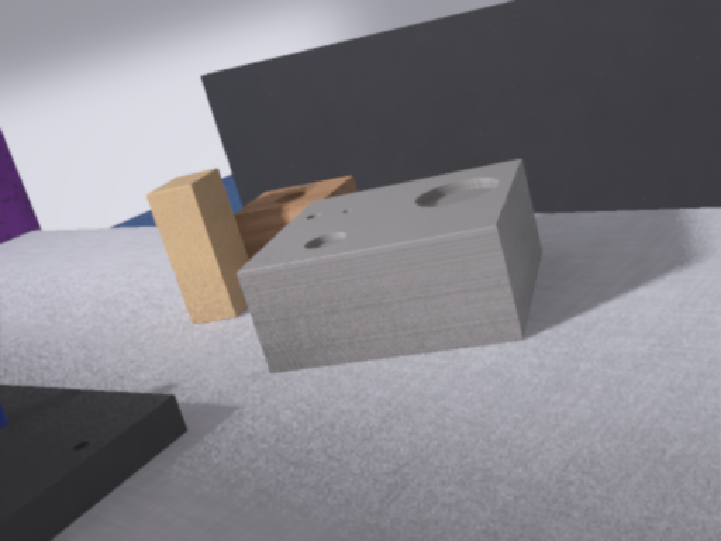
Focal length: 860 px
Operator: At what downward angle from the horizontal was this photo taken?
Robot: 17 deg.
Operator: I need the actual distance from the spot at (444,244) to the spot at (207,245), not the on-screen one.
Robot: 7.8 inches.
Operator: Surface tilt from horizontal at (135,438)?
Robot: 90 deg.
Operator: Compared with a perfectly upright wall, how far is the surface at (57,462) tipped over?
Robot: 90 deg.
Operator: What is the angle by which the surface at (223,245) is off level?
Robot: 90 deg.
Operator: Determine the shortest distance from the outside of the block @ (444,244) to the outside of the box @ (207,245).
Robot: 2.4 inches.
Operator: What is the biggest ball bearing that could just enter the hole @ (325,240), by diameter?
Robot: 0.9 inches.
